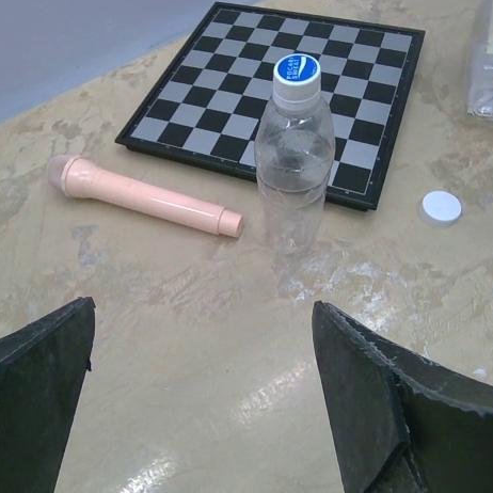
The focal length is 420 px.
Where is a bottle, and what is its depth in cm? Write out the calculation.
Position in the image: (296, 136)
Edges: (255, 153), (334, 153)
Size in pixels = 334 − 255 = 79 px
Actual size ≈ 5.8 cm
Depth = focal length × actual size / size in pixels = 420 × 5.8 / 79 = 30.8 cm
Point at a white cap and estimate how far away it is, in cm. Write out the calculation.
Position in the image: (298, 70)
Edges: (297, 53), (297, 111)
Size in pixels = 111 − 53 = 58 px
Actual size ≈ 3.6 cm
Depth = focal length × actual size / size in pixels = 420 × 3.6 / 58 = 26.1 cm
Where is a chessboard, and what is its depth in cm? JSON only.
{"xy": [199, 116], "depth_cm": 51.7}
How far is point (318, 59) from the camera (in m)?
0.553
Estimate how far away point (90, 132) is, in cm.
55.0
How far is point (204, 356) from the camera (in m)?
0.382
